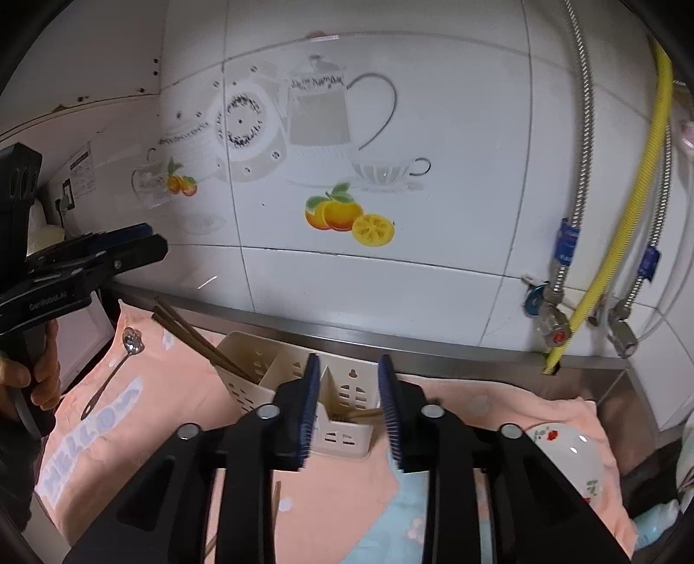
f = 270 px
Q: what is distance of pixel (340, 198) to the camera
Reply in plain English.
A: That's 26.9 cm.
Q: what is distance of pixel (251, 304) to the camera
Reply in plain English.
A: That's 38.9 cm.
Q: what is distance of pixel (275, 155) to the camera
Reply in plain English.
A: That's 25.7 cm.
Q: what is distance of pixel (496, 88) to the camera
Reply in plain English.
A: That's 16.3 cm.
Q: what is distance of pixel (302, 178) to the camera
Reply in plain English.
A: That's 26.6 cm.
